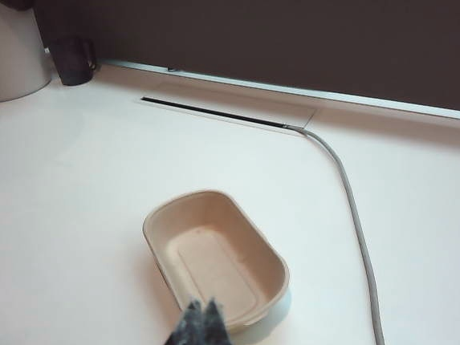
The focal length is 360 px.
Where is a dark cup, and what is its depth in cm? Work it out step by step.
Pixel: (72, 59)
Endpoints: (55, 66), (94, 53)
Span in the image = √((94 - 55)² + (66 - 53)²) = 41 px
True span ≈ 9.4 cm
Distance = focal length · true span / span in the image = 360 · 9.4 / 41 = 82.5 cm
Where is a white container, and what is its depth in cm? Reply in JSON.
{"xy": [6, 50], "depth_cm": 79.2}
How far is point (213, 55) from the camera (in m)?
0.78
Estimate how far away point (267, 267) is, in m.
0.38
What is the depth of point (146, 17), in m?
0.80
